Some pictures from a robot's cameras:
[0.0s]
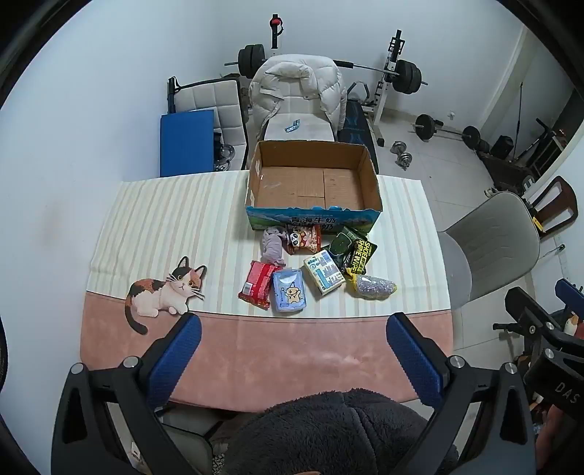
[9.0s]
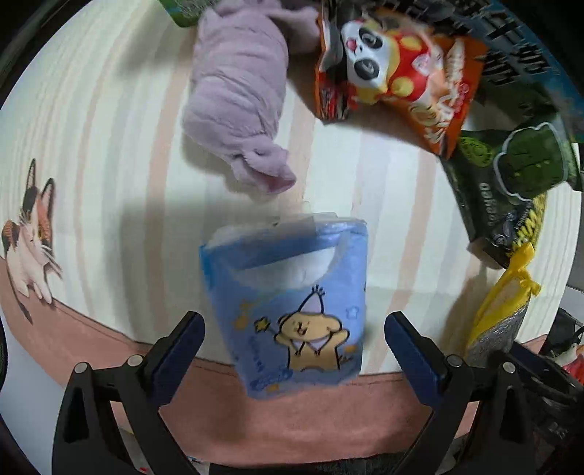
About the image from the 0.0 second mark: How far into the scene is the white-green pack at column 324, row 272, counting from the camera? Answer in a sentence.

Measured from the camera, the white-green pack at column 324, row 272 is 52.6 cm away.

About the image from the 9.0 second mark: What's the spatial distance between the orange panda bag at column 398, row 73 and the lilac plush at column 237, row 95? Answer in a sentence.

The estimated distance from the lilac plush at column 237, row 95 to the orange panda bag at column 398, row 73 is 6.8 cm.

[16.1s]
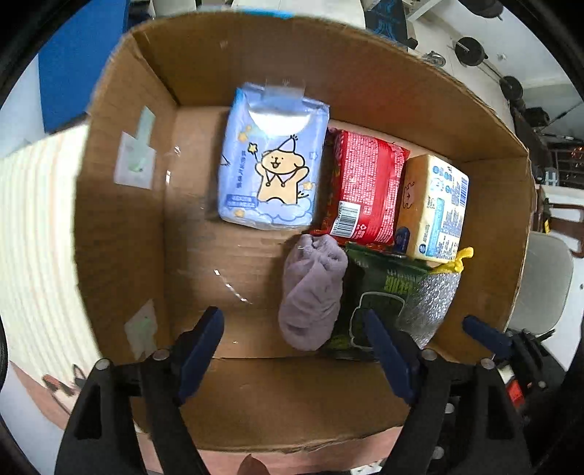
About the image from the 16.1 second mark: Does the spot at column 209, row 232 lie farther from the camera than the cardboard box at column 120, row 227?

Yep

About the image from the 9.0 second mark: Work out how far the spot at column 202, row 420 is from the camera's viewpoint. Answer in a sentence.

The distance from the camera to the spot at column 202, row 420 comes out to 15.6 cm.

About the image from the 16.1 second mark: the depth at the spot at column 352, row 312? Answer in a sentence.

From the look of it, the spot at column 352, row 312 is 18.9 cm from the camera.

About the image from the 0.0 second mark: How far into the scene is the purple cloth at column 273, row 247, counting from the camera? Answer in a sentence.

Seen from the camera, the purple cloth at column 273, row 247 lies at a depth of 56.4 cm.

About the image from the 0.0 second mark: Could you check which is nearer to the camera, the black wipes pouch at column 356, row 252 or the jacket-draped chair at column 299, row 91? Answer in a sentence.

Between the black wipes pouch at column 356, row 252 and the jacket-draped chair at column 299, row 91, the lens is nearest to the black wipes pouch.

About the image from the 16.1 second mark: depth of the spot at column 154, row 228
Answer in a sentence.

The estimated depth of the spot at column 154, row 228 from the camera is 15.5 cm.

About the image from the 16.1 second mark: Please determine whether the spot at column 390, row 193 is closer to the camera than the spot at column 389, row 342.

Nope

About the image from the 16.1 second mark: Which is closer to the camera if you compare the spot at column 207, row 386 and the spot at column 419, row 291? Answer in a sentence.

Looking at the spot at column 207, row 386 and the spot at column 419, row 291, the camera sits closer to the spot at column 207, row 386.

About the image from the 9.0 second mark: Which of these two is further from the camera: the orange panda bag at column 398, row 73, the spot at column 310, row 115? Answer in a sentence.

Seen from the camera, of the orange panda bag at column 398, row 73 and the spot at column 310, row 115 the further one is the spot at column 310, row 115.

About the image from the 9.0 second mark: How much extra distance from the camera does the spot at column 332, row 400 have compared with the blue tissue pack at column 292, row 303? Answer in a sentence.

The spot at column 332, row 400 is farther from the camera than the blue tissue pack at column 292, row 303 by 5.7 cm.

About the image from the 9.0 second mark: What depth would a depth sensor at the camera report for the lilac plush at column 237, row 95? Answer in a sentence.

The lilac plush at column 237, row 95 has a depth from the camera of 7.1 cm.

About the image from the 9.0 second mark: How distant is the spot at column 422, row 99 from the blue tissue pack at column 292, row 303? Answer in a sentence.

The distance of the blue tissue pack at column 292, row 303 from the spot at column 422, row 99 is about 11.0 cm.

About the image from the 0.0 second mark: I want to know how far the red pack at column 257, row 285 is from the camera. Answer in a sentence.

From where the picture was taken, the red pack at column 257, row 285 is about 52.5 cm away.

